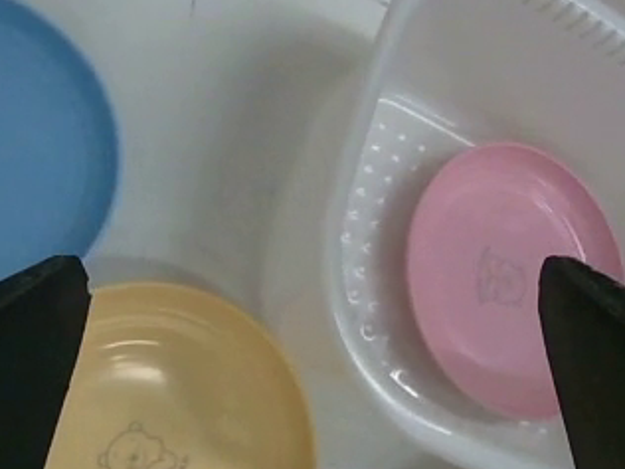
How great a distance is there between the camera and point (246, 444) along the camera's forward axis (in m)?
0.464

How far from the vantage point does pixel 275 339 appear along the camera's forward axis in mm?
462

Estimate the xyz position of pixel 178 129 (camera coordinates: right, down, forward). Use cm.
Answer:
(-8.3, -6.6, 48.7)

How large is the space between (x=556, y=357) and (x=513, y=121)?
1.487 ft

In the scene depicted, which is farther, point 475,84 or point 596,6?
point 475,84

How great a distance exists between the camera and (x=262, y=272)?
19.36 inches

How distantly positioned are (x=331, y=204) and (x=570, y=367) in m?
0.234

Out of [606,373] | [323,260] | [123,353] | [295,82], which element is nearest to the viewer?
[606,373]

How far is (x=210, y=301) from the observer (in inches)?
17.76

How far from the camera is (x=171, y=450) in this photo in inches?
17.59

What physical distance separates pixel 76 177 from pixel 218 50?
5.11 inches

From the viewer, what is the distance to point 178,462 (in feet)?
1.470

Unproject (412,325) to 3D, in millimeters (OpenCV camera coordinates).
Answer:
(68, 61, 529)

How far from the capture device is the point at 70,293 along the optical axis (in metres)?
0.142

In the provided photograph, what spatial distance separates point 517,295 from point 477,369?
0.066 m

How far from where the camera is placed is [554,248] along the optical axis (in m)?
0.592

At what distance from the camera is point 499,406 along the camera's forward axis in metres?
0.535

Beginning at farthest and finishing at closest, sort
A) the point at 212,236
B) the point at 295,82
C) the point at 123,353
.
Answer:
the point at 295,82, the point at 212,236, the point at 123,353

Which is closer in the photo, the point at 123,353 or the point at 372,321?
the point at 123,353

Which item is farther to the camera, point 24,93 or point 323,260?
point 24,93

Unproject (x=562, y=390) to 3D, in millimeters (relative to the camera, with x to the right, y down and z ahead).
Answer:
(44, 27, 136)

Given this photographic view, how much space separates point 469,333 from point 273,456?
0.550ft

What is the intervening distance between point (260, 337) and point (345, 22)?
0.241 meters
